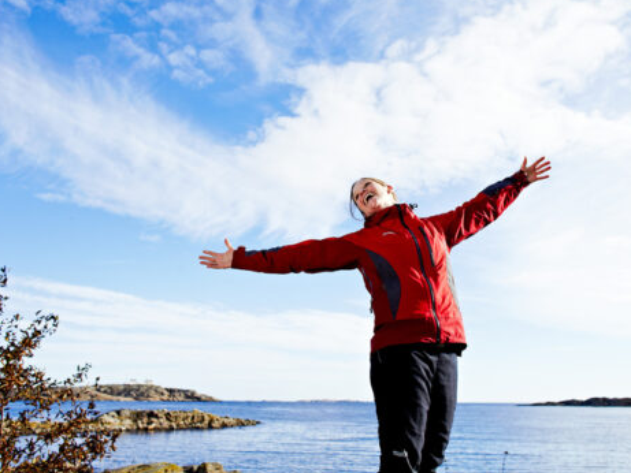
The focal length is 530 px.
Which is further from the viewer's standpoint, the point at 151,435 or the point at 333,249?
the point at 151,435

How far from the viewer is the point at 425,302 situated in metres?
3.09

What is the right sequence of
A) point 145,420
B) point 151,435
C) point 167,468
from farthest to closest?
point 145,420 > point 151,435 > point 167,468

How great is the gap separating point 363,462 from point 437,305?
3031 cm

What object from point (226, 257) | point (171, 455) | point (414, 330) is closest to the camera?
point (414, 330)

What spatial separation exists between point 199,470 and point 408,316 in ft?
43.1

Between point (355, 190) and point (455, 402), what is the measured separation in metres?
1.65

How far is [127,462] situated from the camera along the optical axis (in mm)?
29092

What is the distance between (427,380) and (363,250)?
925 mm

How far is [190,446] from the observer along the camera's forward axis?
139 ft

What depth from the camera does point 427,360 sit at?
2962mm

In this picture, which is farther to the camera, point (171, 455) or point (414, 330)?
point (171, 455)

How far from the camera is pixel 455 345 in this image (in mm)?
3107

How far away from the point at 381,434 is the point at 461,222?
160 cm

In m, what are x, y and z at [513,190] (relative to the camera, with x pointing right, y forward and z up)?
(1.55, 4.04, 0.36)

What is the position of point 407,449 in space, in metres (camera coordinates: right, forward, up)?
(0.49, 2.78, -1.13)

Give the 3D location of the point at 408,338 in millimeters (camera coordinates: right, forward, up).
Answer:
(536, 2997, -585)

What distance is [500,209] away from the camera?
3924 millimetres

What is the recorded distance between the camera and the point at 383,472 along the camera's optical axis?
9.22 ft

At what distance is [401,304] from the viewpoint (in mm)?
3111

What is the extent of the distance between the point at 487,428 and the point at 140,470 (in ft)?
226

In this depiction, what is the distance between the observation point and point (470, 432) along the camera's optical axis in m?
62.7

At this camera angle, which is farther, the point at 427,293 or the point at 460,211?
the point at 460,211
